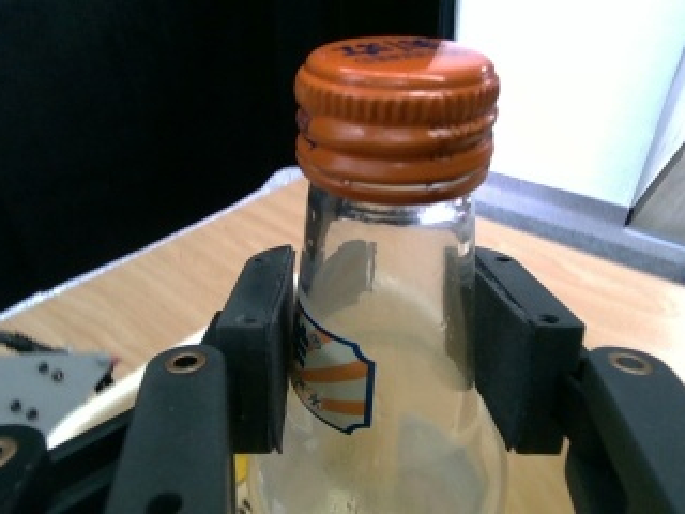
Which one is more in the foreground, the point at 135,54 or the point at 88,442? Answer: the point at 88,442
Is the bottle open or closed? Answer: Closed
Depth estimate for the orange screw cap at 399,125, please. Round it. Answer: approx. 3 inches
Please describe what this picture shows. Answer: A black two-fingered gripper grasps the neck of a clear bottle with an orange cap above a light wooden surface.
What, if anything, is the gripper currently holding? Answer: A glass bottle
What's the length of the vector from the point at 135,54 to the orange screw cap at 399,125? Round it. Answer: approx. 51 inches
